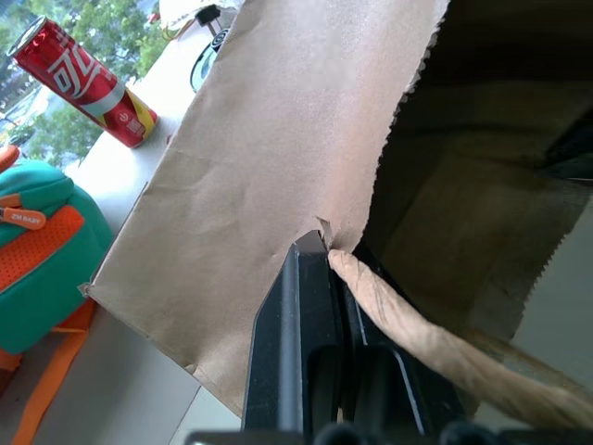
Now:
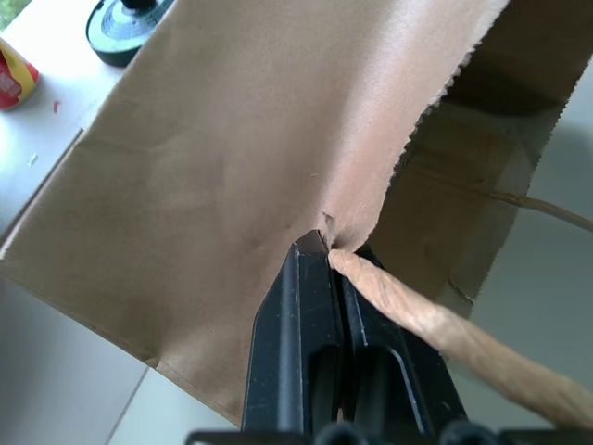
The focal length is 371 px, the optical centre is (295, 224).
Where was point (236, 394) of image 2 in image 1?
hidden
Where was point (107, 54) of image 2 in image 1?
hidden
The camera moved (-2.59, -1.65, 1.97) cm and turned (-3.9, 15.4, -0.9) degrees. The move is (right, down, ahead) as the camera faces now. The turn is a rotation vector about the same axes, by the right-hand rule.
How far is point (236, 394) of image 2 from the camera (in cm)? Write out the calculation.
Same point in image 1: hidden, so can't triangulate
Estimated depth ~ 10.0 cm
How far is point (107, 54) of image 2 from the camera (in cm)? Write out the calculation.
Same point in image 1: hidden, so can't triangulate
Estimated depth ~ 34.2 cm
